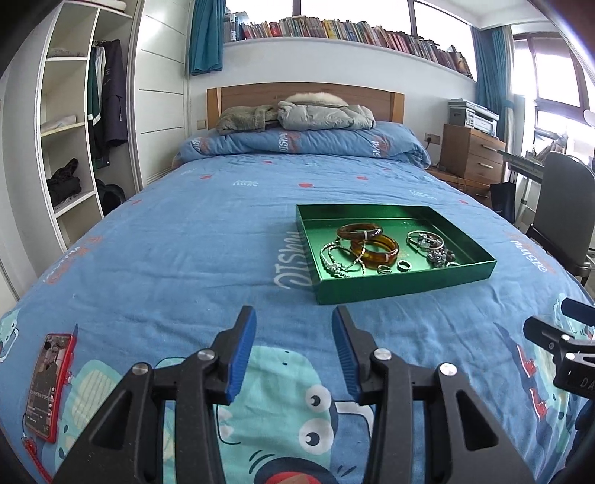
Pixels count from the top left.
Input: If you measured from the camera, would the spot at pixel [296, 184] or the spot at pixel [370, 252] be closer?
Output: The spot at pixel [370, 252]
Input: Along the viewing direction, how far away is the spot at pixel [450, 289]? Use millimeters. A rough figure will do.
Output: Approx. 254 millimeters
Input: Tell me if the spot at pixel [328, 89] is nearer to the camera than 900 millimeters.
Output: No
